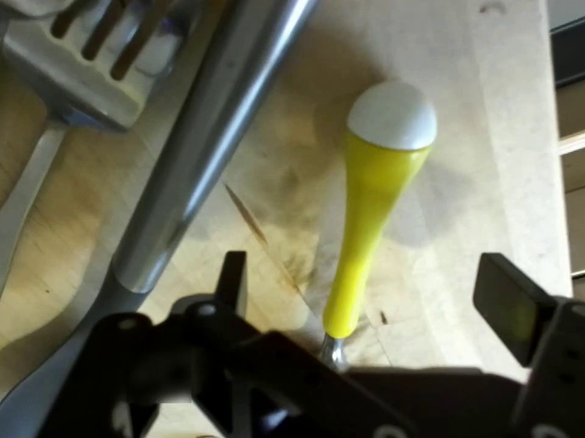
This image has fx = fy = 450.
- Work out how far the tabletop near (431, 297) is from the camera's viewpoint. Measure in centimetres. Round it.
- 21 cm.
- Compute the norm of the vector from the yellow-handled scooper near (363, 227) to the tabletop near (431, 297). Measure in centimetres. Round it.
- 8 cm.
- What's the depth of the yellow-handled scooper near (363, 227) in this frame, in centimetres? Round it.
- 16 cm.
